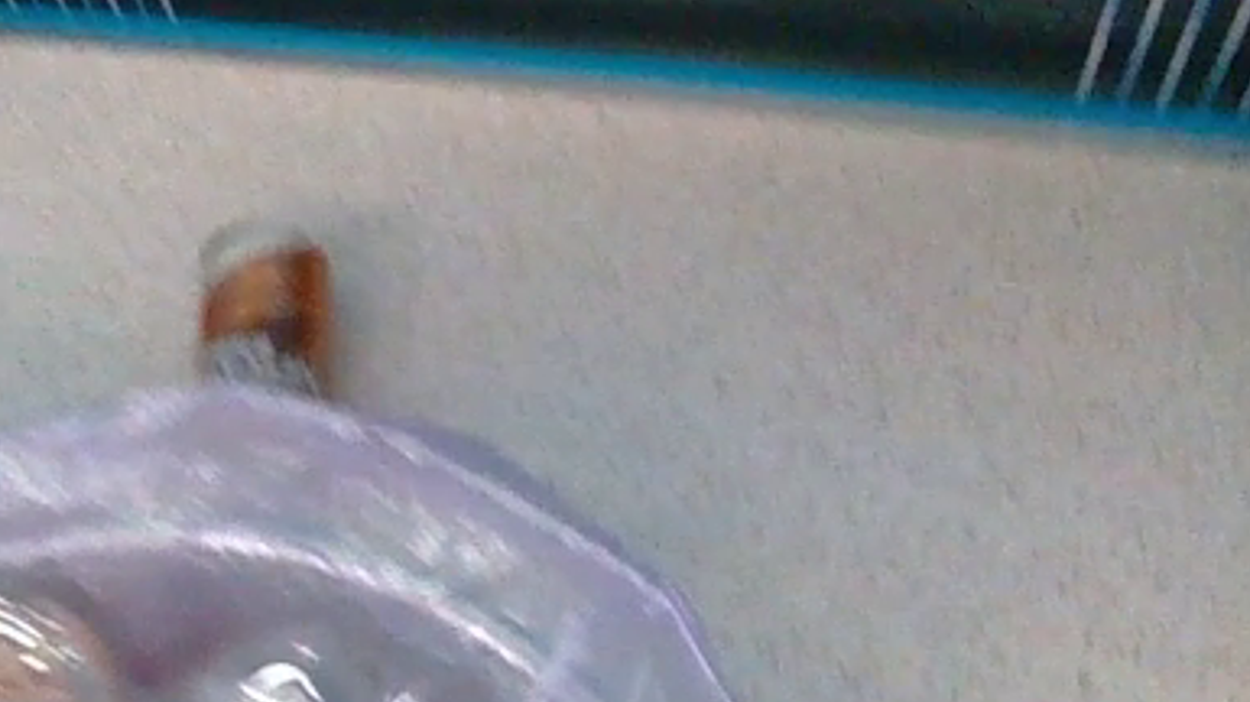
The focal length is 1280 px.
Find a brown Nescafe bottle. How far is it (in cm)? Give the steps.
Pixel: (267, 310)
Edge pixels: (202, 308), (332, 308)
Span in pixels = 332 - 202 = 130 px
Physical span ≈ 5.6 cm
Distance from the camera = focal length · physical span / span in pixels = 1280 · 5.6 / 130 = 55.1 cm
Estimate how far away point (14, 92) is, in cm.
72.1
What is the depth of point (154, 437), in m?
0.235
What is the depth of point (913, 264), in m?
0.581
